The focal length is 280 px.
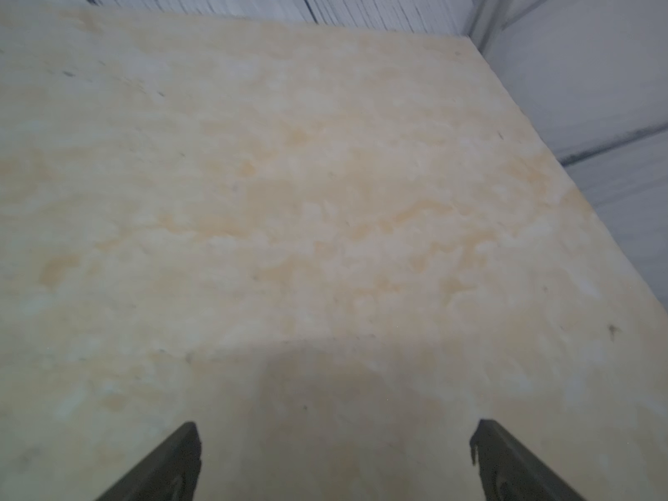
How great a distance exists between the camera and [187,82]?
0.770 feet

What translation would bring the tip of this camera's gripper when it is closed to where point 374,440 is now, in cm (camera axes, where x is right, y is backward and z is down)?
(1.5, -2.7, 2.2)

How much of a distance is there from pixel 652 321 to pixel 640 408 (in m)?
0.062

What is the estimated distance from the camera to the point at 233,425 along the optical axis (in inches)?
4.59

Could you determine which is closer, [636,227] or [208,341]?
[208,341]

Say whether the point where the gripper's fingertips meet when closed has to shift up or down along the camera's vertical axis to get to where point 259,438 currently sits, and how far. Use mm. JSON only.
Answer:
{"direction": "down", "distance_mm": 18}

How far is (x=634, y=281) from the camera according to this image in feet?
0.617

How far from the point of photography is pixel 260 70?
0.847ft

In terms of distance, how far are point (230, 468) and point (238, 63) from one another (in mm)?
282

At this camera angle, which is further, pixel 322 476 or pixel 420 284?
pixel 420 284

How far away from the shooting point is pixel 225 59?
0.850 ft

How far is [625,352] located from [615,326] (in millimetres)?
15

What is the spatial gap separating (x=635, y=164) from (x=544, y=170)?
7.3 cm

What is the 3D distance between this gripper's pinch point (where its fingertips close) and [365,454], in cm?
3.7

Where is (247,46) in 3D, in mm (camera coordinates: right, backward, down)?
(-80, -276, -178)

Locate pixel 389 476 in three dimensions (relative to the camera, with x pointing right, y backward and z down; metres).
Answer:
(0.024, -0.113, 0.089)

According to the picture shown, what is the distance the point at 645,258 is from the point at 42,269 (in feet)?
1.308

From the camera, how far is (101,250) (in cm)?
15.2

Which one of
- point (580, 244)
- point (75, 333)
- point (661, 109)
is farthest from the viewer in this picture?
point (661, 109)

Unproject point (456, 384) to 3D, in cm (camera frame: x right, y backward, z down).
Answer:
(6.2, -13.6, 6.3)

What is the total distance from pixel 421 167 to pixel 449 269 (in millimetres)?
85

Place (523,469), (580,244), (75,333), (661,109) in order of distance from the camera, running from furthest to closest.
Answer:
(661,109)
(580,244)
(75,333)
(523,469)

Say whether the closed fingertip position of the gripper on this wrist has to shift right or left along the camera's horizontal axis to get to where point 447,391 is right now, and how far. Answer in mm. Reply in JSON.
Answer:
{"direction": "right", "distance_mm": 53}

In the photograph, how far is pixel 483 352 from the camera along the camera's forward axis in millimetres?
147

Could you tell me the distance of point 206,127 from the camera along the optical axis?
21.1cm

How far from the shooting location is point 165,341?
13.2cm

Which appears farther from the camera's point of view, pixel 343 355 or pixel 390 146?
pixel 390 146
